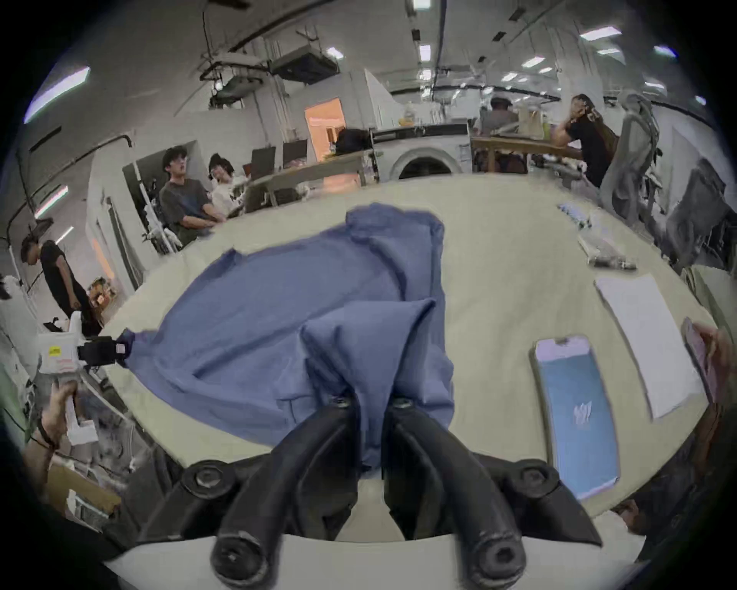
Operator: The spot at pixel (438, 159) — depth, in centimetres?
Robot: 111.3 centimetres.
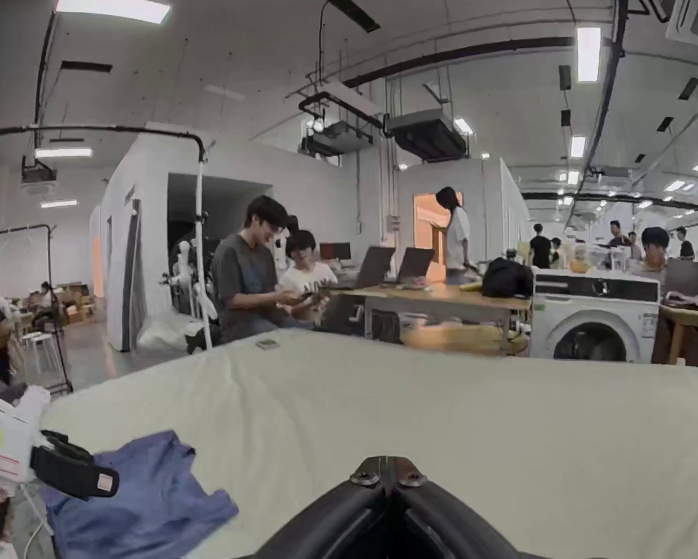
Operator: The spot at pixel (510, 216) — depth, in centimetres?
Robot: 610.7 centimetres.
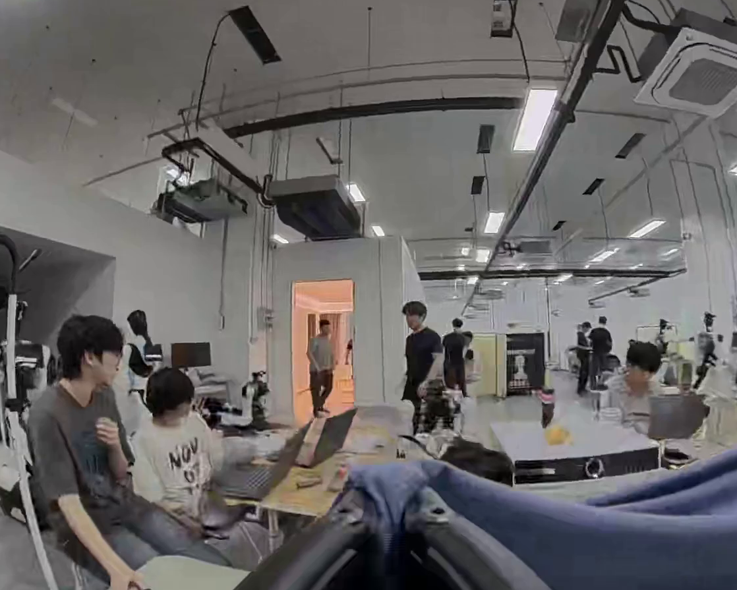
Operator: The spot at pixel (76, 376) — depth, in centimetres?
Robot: 103.9 centimetres.
